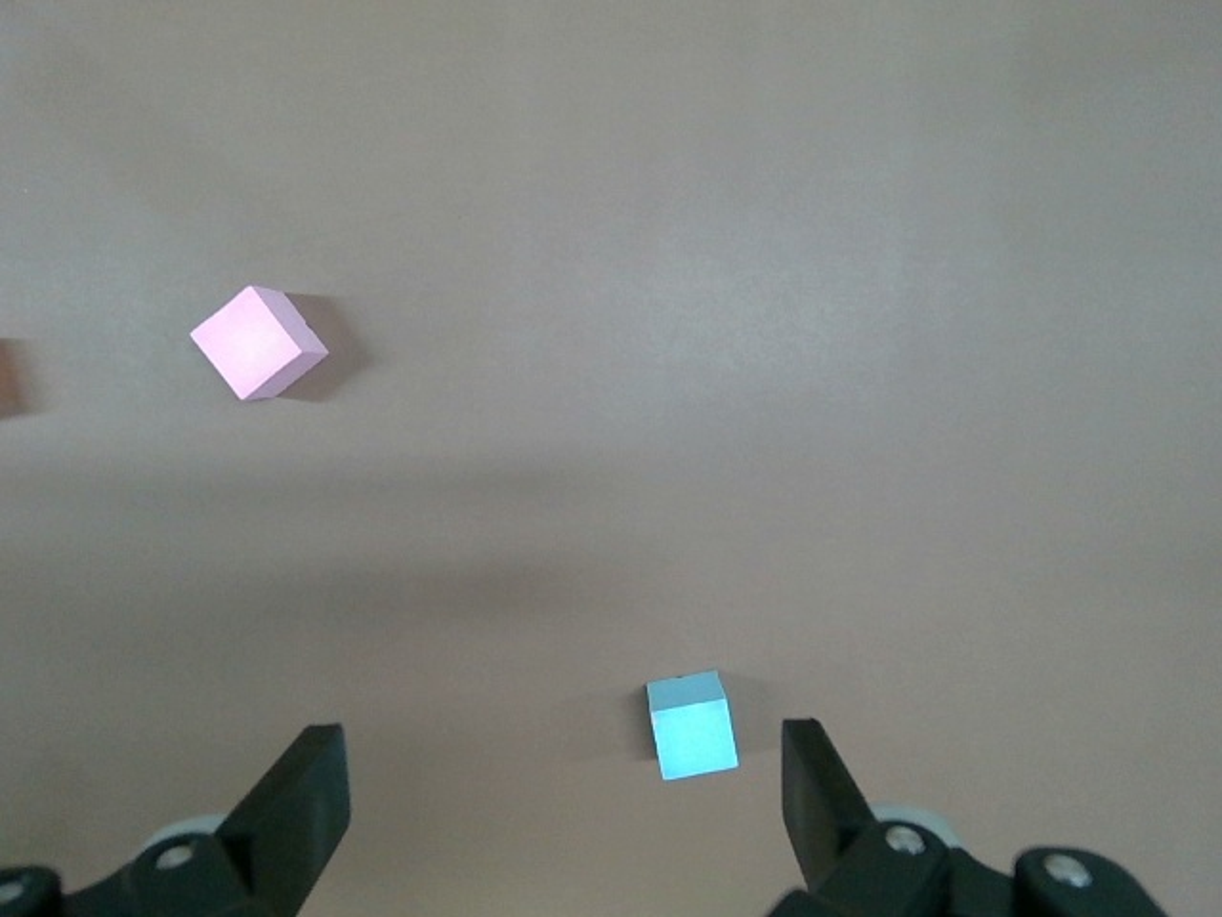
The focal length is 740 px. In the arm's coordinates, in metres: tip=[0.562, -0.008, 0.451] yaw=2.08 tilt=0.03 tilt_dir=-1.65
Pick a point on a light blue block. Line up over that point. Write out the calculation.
Light blue block: pixel (688, 728)
Spot straight below the gripper: (611, 479)
Error right in the picture ≈ 0.058 m
Error up in the picture ≈ -0.193 m
Picture right, in the arm's axes = (cos(yaw), sin(yaw)) = (cos(2.08), sin(2.08)) = (-0.487, 0.873)
Picture up, in the arm's axes = (-sin(yaw), cos(yaw)) = (-0.873, -0.487)
Move = error right × picture right + error up × picture up = 0.058 × (-0.487, 0.873) + (-0.193) × (-0.873, -0.487) = (0.140, 0.145) m
Target = tip + move = (0.562, -0.008) + (0.140, 0.145) = (0.702, 0.137) m
Distance to move = √(0.140² + 0.145²) = 0.202 m
Lined up to begin with (within 0.02 m)? 0.202 ≥ 0.02, so no
